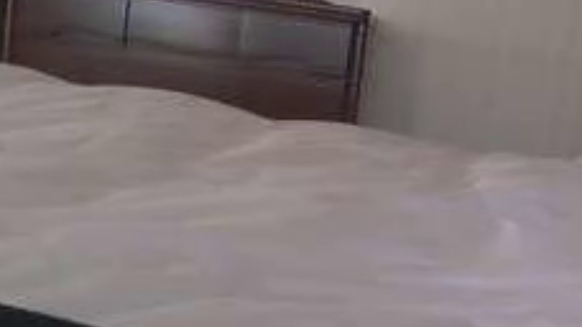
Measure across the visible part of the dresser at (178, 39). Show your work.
Physical size ≈ 114.0 cm
Edges: (7, 11), (364, 70)
Size in the image = √((364 − 7)² + (70 − 11)²) = 362 px
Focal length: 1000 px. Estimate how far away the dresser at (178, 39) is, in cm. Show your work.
Distance = focal length × physical size / size in the image = 1000 × 114.0 / 362 = 314.9 cm
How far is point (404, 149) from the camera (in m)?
1.352
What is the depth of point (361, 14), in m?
3.154
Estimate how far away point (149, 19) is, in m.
3.143
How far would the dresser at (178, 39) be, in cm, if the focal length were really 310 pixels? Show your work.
Distance = focal length × physical size / size in the image = 310 × 114.0 / 362 = 97.6 cm
